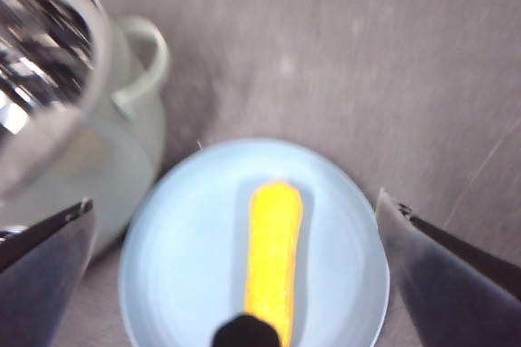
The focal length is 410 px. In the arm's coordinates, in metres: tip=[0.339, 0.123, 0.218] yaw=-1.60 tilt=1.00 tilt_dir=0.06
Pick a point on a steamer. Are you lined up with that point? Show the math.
Steamer: pixel (125, 151)
Spot straight below the gripper: (273, 319)
Error right in the image ≈ -0.100 m
Error up in the image ≈ 0.105 m
Image right, in the arm's axes = (cos(yaw), sin(yaw)) = (cos(-1.60), sin(-1.60)) = (-0.029, -1.000)
Image up, in the arm's axes = (-sin(yaw), cos(yaw)) = (1.000, -0.029)
Move = error right * image right + error up * image up = -0.100 * (-0.029, -1.000) + 0.105 * (1.000, -0.029) = (0.108, 0.097) m
Goal = tip + move = (0.339, 0.123) + (0.108, 0.097) = (0.447, 0.220) m
Distance to move = sqrt(0.108^2 + 0.097^2) = 0.145 m
Lined up (within 0.02 m)? 0.145 >= 0.02, so no
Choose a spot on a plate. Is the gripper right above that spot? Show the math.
Plate: pixel (179, 278)
Spot straight below the gripper: (273, 319)
Error right in the image ≈ -0.074 m
Error up in the image ≈ 0.038 m
Image right, in the arm's axes = (cos(yaw), sin(yaw)) = (cos(-1.60), sin(-1.60)) = (-0.029, -1.000)
Image up, in the arm's axes = (-sin(yaw), cos(yaw)) = (1.000, -0.029)
Move = error right * image right + error up * image up = -0.074 * (-0.029, -1.000) + 0.038 * (1.000, -0.029) = (0.040, 0.073) m
Goal = tip + move = (0.339, 0.123) + (0.040, 0.073) = (0.379, 0.196) m
Distance to move = sqrt(0.040^2 + 0.073^2) = 0.083 m
Lined up (within 0.02 m)? 0.083 >= 0.02, so no
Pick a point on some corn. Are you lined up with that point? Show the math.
Corn: pixel (273, 251)
Spot straight below the gripper: (273, 319)
Error right in the image ≈ 0.003 m
Error up in the image ≈ 0.043 m
Image right, in the arm's axes = (cos(yaw), sin(yaw)) = (cos(-1.60), sin(-1.60)) = (-0.029, -1.000)
Image up, in the arm's axes = (-sin(yaw), cos(yaw)) = (1.000, -0.029)
Move = error right * image right + error up * image up = 0.003 * (-0.029, -1.000) + 0.043 * (1.000, -0.029) = (0.043, -0.004) m
Goal = tip + move = (0.339, 0.123) + (0.043, -0.004) = (0.382, 0.119) m
Distance to move = sqrt(0.043^2 + (-0.004)^2) = 0.043 m
Lined up (within 0.02 m)? 0.043 >= 0.02, so no
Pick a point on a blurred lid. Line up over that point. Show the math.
Blurred lid: pixel (17, 52)
Spot straight below the gripper: (273, 319)
Error right in the image ≈ -0.218 m
Error up in the image ≈ 0.218 m
Image right, in the arm's axes = (cos(yaw), sin(yaw)) = (cos(-1.60), sin(-1.60)) = (-0.029, -1.000)
Image up, in the arm's axes = (-sin(yaw), cos(yaw)) = (1.000, -0.029)
Move = error right * image right + error up * image up = -0.218 * (-0.029, -1.000) + 0.218 * (1.000, -0.029) = (0.224, 0.212) m
Goal = tip + move = (0.339, 0.123) + (0.224, 0.212) = (0.563, 0.335) m
Distance to move = sqrt(0.224^2 + 0.212^2) = 0.308 m
Lined up before the move (within 0.02 m)? 0.308 >= 0.02, so no
